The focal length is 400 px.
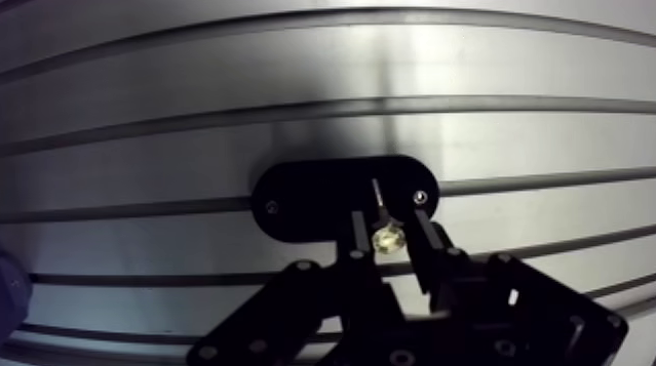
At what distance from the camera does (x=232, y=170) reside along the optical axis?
0.216 metres

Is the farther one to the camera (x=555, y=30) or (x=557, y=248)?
(x=557, y=248)

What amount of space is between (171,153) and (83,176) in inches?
2.58

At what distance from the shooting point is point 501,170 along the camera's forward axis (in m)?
0.222

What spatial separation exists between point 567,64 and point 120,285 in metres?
0.327

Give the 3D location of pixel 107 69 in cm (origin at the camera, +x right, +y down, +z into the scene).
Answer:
(-12.7, -6.7, 19.6)

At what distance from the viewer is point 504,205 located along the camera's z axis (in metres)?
0.229

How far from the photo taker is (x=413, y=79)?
206 millimetres

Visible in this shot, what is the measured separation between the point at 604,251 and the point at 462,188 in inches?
5.54

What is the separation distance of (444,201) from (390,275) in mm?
58

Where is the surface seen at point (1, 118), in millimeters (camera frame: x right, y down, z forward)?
(-223, -46, 198)

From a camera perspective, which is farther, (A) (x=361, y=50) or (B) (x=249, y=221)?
(B) (x=249, y=221)

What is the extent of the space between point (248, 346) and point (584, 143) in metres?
0.238

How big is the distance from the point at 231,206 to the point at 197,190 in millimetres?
23

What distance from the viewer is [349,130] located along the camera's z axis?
21.2 centimetres

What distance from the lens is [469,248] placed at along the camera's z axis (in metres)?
0.236

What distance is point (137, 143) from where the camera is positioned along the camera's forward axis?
8.23 inches

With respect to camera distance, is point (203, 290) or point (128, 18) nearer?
point (128, 18)

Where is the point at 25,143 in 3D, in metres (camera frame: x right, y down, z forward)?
(-0.206, -0.028, 0.210)

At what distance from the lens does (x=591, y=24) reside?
20.0 centimetres

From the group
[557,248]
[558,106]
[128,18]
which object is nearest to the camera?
[128,18]

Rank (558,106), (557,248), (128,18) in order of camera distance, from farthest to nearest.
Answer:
1. (557,248)
2. (558,106)
3. (128,18)

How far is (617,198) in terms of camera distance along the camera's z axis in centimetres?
23.2
